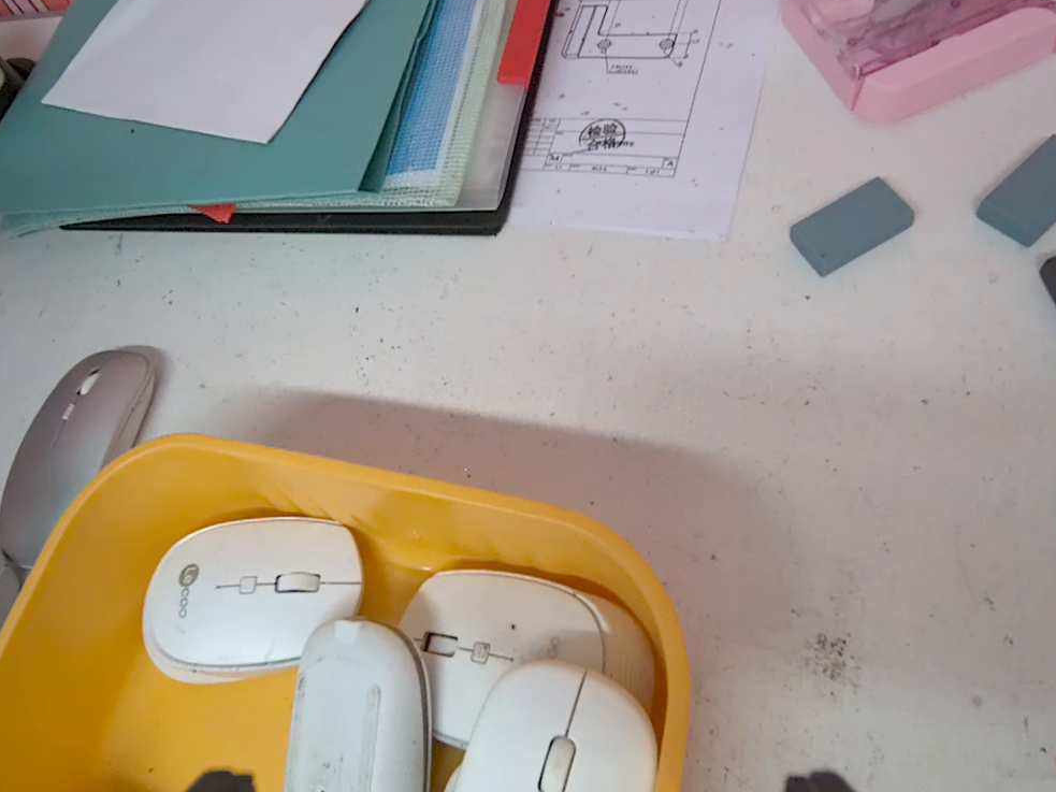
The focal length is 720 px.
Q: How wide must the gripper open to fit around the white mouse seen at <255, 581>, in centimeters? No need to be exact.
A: 6 cm
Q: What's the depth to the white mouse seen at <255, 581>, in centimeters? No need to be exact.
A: 29 cm
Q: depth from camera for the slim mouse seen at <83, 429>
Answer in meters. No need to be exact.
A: 0.36 m
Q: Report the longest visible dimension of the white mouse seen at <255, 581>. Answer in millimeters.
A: 91 mm
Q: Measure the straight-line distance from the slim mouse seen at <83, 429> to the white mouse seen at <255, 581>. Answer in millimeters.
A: 145 mm
